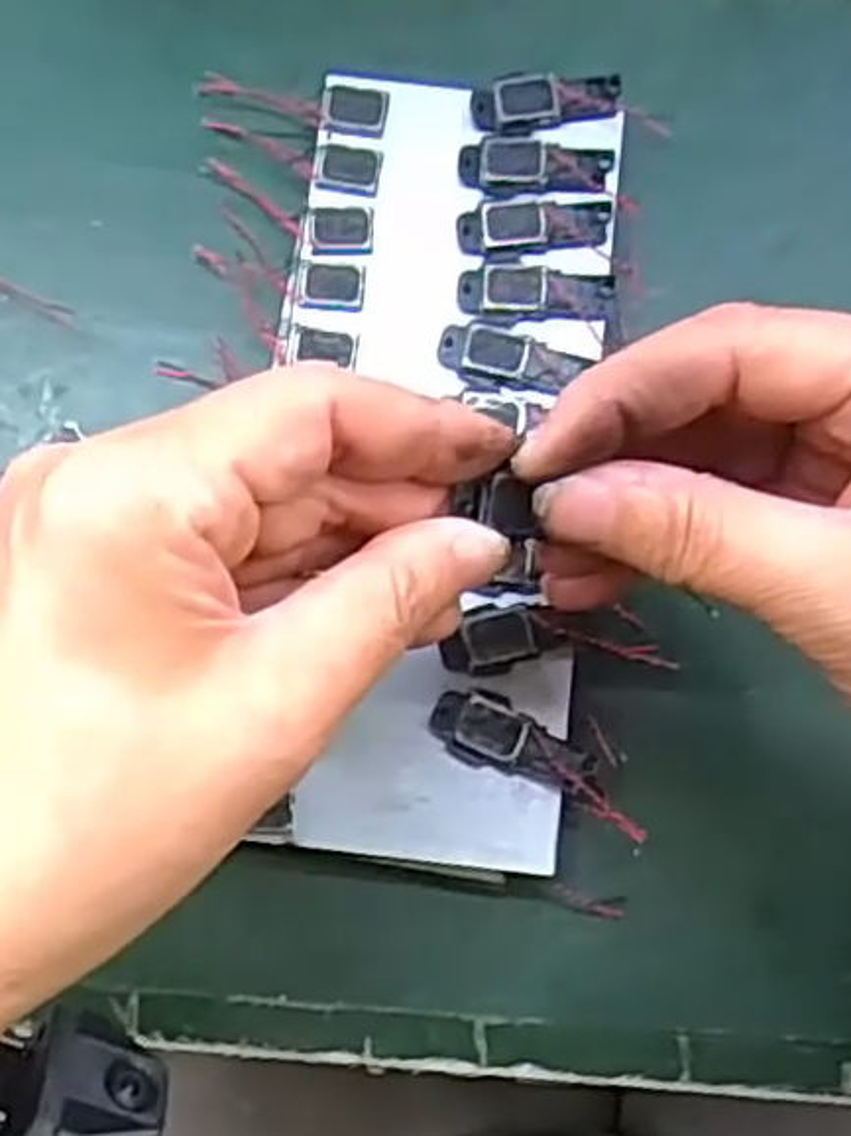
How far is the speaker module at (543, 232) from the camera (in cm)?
31.6
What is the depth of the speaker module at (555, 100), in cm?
32.3
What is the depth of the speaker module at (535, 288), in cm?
31.3
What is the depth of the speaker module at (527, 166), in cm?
31.9
